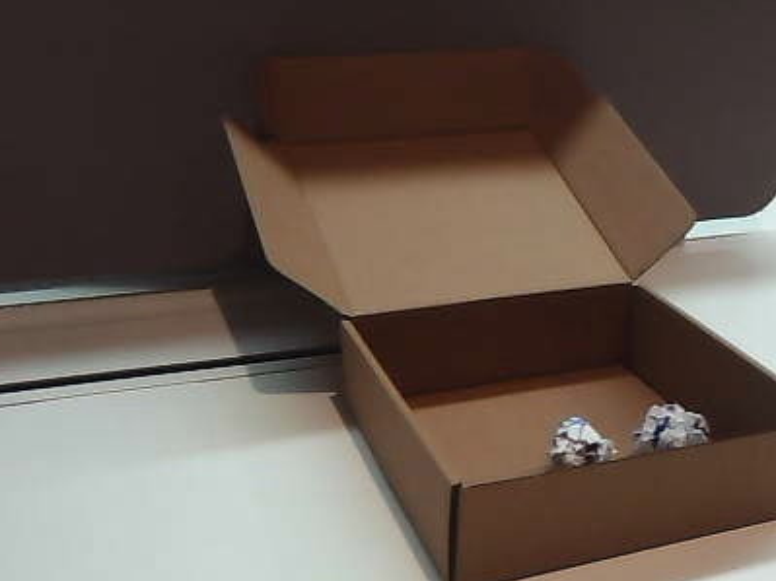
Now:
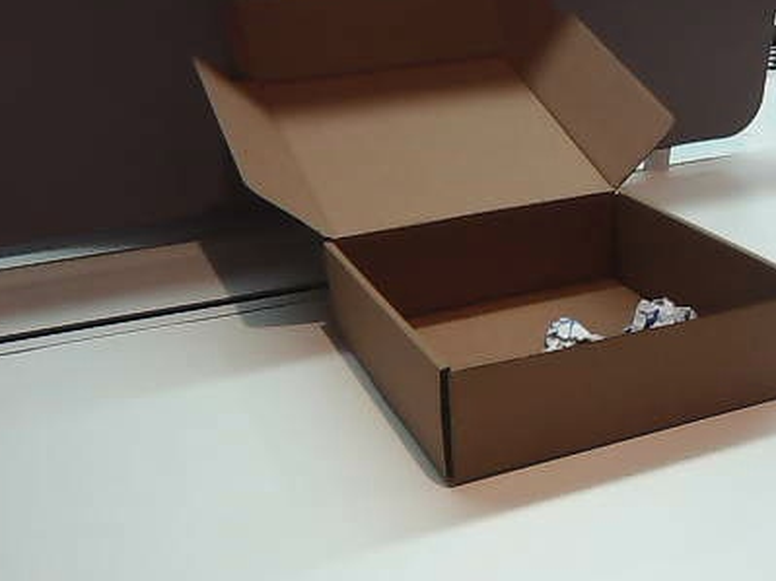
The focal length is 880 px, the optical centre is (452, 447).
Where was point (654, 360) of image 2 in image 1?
[663, 481]
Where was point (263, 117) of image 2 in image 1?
[289, 183]
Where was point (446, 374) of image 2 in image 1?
[457, 489]
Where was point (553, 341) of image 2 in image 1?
[562, 441]
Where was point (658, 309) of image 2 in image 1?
[669, 416]
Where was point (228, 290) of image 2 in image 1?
[240, 348]
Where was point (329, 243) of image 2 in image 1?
[346, 321]
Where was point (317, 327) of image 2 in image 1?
[327, 397]
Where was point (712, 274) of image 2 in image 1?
[725, 382]
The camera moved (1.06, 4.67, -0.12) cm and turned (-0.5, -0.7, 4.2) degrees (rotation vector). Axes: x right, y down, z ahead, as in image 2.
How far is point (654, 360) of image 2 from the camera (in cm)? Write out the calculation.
In image 1: (663, 481)
Lens distortion: small
Without the rotation = (663, 481) rotated by (0.5, 0.7, -4.2) degrees = (676, 457)
Parallax in y = 457 − 360 = 97 px
Pixels from centre = 457 − 447 = 10 px
Depth = (focal length × move down − pixels from centre × move ahead) / parallax = (880 × 4.67 − 10 × (-0.12)) / 97 = (4109.6 − (-1.2)) / 97 = 4110.8 / 97 = 42.4 cm
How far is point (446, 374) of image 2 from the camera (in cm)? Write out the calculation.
In image 1: (457, 489)
Lens distortion: small
Without the rotation = (457, 489) rotated by (0.5, 0.7, -4.2) degrees = (471, 480)
Parallax in y = 480 − 374 = 106 px
Pixels from centre = 480 − 447 = 33 px
Depth = (focal length × move down − pixels from centre × move ahead) / parallax = (880 × 4.67 − 33 × (-0.12)) / 106 = (4109.6 − (-3.96)) / 106 = 4113.56 / 106 = 38.8 cm
